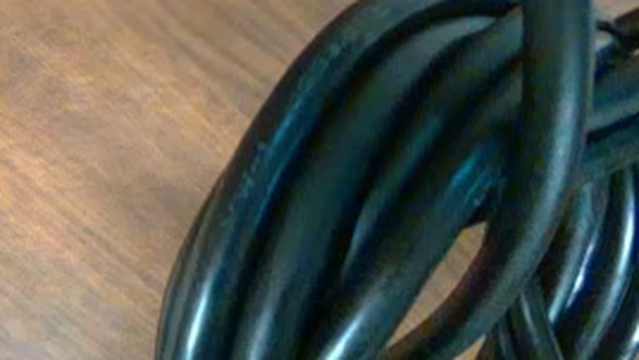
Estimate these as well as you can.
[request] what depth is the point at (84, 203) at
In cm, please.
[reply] Roughly 23.5cm.
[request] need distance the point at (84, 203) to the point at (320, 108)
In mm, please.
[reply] Best guess: 169mm.
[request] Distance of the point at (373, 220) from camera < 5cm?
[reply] No.
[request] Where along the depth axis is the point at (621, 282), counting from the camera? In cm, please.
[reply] Around 12.7cm.
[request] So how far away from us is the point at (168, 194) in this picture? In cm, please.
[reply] 24.6cm, roughly.
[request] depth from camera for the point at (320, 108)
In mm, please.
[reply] 83mm or so.
